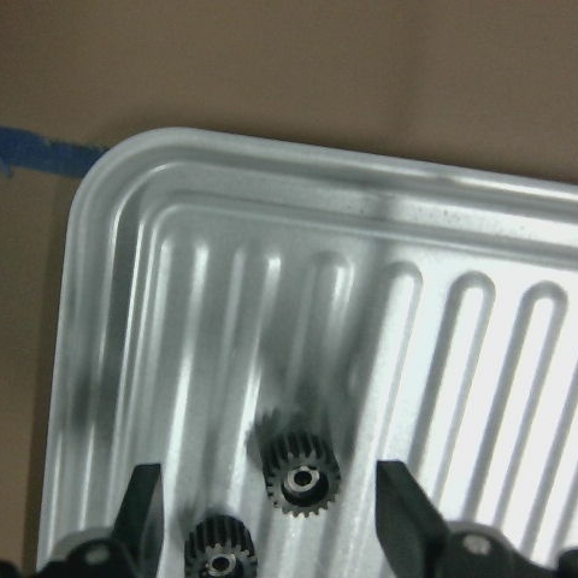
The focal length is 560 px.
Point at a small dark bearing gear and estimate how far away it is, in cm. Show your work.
Position in the image: (219, 550)
Edges: (186, 546), (253, 546)
Size in pixels = 253 − 186 = 67 px
Physical size ≈ 2.0 cm
Depth = focal length × physical size / size in pixels = 560 × 2.0 / 67 = 16.7 cm
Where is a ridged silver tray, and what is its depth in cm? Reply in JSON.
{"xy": [410, 306], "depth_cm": 15.9}
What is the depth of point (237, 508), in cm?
17.4
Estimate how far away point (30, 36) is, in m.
0.15
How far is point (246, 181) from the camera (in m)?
0.15
